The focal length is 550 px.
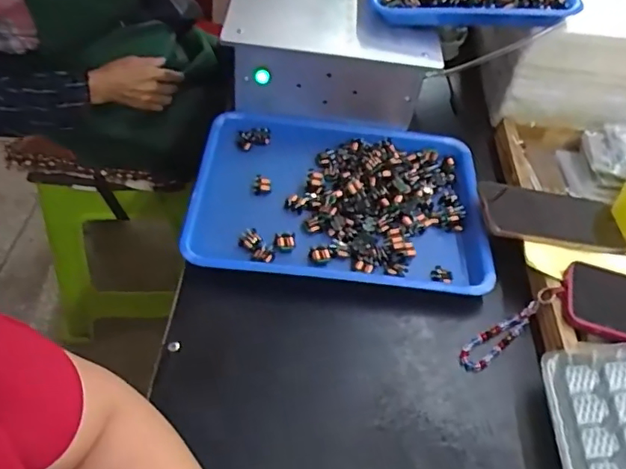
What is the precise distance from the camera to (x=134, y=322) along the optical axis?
118.2 centimetres

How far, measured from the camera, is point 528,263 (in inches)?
22.76

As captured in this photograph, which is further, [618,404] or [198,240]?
[198,240]

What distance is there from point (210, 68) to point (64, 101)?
10.14 inches

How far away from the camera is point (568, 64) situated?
27.59 inches

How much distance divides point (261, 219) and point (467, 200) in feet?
0.823

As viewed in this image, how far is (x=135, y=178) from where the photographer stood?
945 mm

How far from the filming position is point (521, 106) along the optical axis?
0.763 metres

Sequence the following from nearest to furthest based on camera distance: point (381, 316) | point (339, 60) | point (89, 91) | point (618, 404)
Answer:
point (618, 404) → point (381, 316) → point (339, 60) → point (89, 91)

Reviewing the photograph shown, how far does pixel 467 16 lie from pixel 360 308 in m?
0.368

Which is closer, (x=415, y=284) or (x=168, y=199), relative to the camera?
(x=415, y=284)

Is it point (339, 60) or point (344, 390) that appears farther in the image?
point (339, 60)

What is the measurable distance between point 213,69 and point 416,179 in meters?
0.457

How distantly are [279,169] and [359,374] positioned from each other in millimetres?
280

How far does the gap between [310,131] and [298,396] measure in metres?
0.358

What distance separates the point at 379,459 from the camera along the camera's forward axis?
1.552 ft

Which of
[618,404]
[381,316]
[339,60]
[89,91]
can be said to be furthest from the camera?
[89,91]

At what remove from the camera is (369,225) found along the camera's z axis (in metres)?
0.628

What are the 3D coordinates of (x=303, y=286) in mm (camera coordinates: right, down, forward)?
(-10, 54, 573)

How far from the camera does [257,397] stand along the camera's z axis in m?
0.504

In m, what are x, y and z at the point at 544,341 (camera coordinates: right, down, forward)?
(0.230, 0.106, 0.543)

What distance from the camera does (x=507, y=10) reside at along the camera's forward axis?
64.3 centimetres

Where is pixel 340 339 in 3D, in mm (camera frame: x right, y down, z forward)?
(28, 105, 546)
